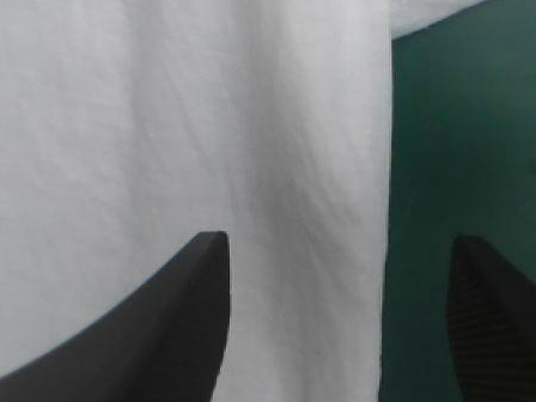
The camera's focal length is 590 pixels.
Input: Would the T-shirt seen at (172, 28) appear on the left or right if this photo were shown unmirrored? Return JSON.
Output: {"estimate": "left"}
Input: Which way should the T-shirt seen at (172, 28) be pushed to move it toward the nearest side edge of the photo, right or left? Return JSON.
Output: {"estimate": "left"}
